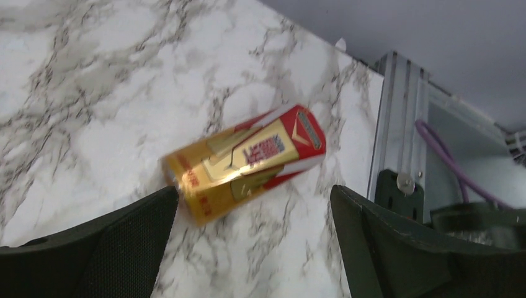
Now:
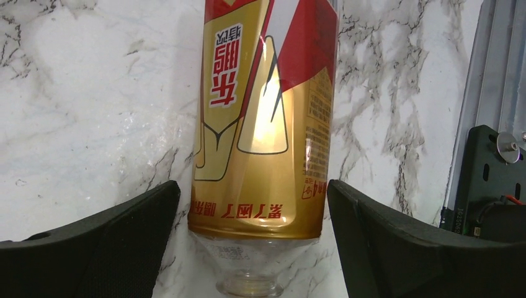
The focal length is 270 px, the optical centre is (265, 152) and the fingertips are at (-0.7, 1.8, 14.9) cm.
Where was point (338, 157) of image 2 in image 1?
[283, 201]
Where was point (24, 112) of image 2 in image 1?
[73, 190]
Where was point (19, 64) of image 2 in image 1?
[70, 160]
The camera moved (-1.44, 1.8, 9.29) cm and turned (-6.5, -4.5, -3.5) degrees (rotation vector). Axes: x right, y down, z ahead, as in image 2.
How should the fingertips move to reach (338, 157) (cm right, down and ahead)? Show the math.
In image 1: (283, 201)
Lens distortion: small
With the camera's turn undone = (283, 201) rotated by (6.5, 4.5, 3.5) degrees = (302, 172)
Shift in x = 302 − 338 = -36 px
Pixels from centre = 302 − 265 = 37 px
Depth = (focal length × move right − pixels from centre × move ahead) / shift = (270 × (-1.44) − 37 × 9.29) / (-36) = (-388.8 − 343.73) / (-36) = -732.53 / (-36) = 20.3 cm
Right of the camera = (x − centre x) × depth / focal length = (338 − 265) × 20.3 / 270 = 5.5 cm
Down from the camera = (y − centre y) × depth / focal length = (157 − 152) × 20.3 / 270 = 0.4 cm
From the fingertips = (right, down, depth) − fingertips = (5.5, 0.4, 20.3) − (-0.7, 1.8, 14.9) = (6.2, -1.4, 5.4) cm
Between the fingers? no
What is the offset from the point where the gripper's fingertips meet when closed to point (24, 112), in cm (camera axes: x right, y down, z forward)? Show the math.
In image 1: (73, 190)
Lens distortion: small
With the camera's turn undone = (73, 190) rotated by (6.5, 4.5, 3.5) degrees = (104, 148)
Shift in x = 104 − 24 = 80 px
Pixels from centre = 104 − 265 = -161 px
Depth = (focal length × move right − pixels from centre × move ahead) / shift = (270 × (-1.44) − (-161) × 9.29) / 80 = (-388.8 − (-1495.69)) / 80 = 1106.89 / 80 = 13.8 cm
Right of the camera ≈ -12.5 cm
Down from the camera ≈ -2.1 cm
From the fingertips = (right, down, depth) − fingertips = (-12.5, -2.1, 13.8) − (-0.7, 1.8, 14.9) = (-11.8, -3.9, -1.1) cm
Between the fingers? no
